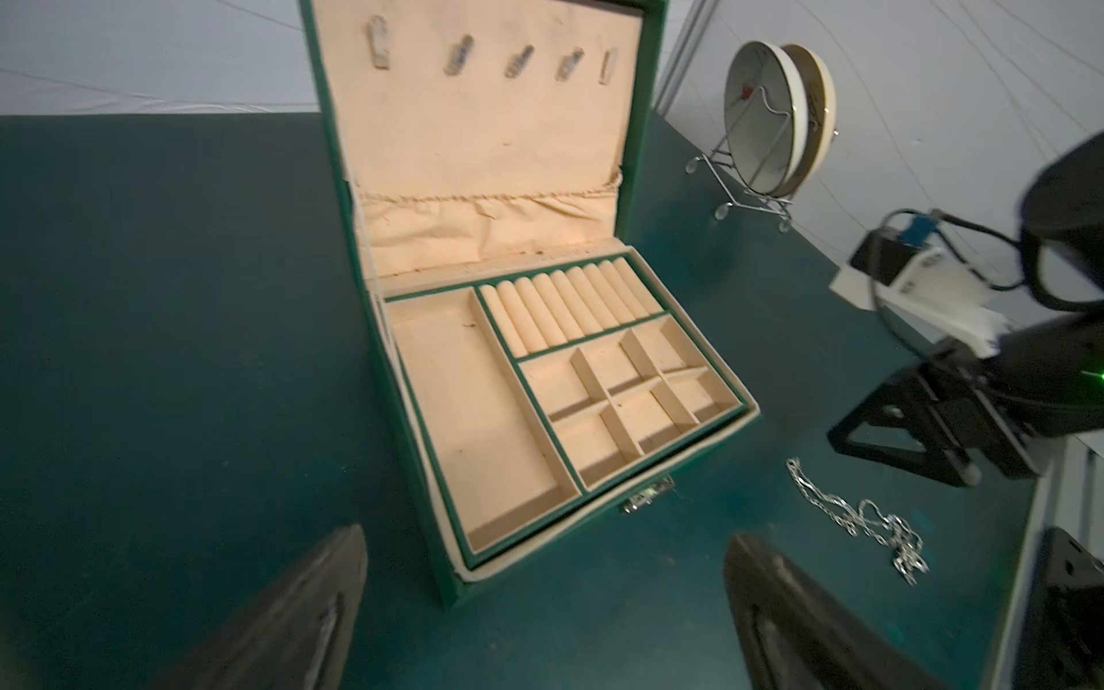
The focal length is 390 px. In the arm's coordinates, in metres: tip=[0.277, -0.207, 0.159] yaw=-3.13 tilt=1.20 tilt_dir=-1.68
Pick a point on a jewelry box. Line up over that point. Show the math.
Jewelry box: pixel (441, 538)
Where the gripper would land: (466, 626)
Error right in the image ≈ -0.023 m
Error up in the image ≈ 0.026 m
Image right, in the arm's axes = (cos(yaw), sin(yaw)) = (cos(-3.13), sin(-3.13)) = (-1.000, -0.012)
Image up, in the arm's axes = (-sin(yaw), cos(yaw)) = (0.012, -1.000)
Move = error right × image right + error up × image up = -0.023 × (-1.000, -0.012) + 0.026 × (0.012, -1.000) = (0.023, -0.026) m
Target = tip + move = (0.277, -0.207) + (0.023, -0.026) = (0.300, -0.233) m
Length of the move = √(0.023² + (-0.026)²) = 0.035 m
Lined up already (within 0.02 m)? 0.035 ≥ 0.02, so no
